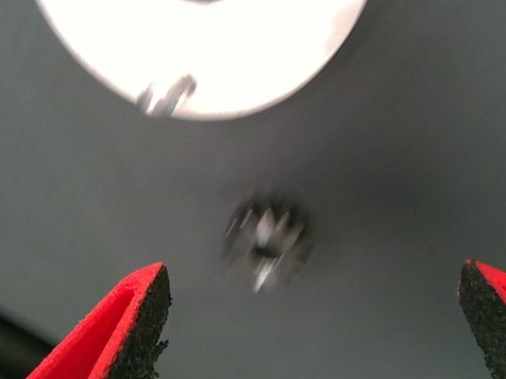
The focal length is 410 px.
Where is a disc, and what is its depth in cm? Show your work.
Position in the image: (76, 2)
Edge pixels: (47, 18), (356, 18)
Size in the image = 356 - 47 = 309 px
Actual size ~ 13.0 cm
Depth = focal length * actual size / size in the image = 410 * 13.0 / 309 = 17.2 cm
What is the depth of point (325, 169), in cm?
19.7
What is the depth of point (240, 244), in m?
0.19
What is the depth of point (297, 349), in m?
0.26
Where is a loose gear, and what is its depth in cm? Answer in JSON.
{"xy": [268, 236], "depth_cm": 18.8}
